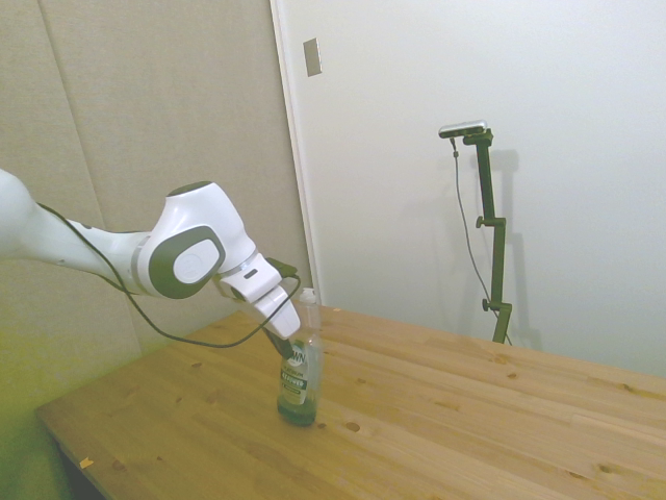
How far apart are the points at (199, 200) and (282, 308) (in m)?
0.195
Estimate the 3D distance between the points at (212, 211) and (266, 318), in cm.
17.1
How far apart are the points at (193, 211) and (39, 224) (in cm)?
17.6
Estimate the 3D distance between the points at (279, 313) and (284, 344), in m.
0.135
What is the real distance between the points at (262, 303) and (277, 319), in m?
0.032
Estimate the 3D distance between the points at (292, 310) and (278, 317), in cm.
2.5
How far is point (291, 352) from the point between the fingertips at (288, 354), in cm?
1.2
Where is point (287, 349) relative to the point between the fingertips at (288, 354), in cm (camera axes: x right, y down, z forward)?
0.0, -1.4, -1.7
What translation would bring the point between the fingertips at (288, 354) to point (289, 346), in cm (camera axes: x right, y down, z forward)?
0.4, -1.9, -1.6
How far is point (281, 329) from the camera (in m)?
0.609
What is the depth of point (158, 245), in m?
0.526
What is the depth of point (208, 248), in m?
0.557
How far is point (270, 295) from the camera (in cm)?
60.6
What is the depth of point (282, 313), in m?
0.607
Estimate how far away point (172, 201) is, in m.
0.567
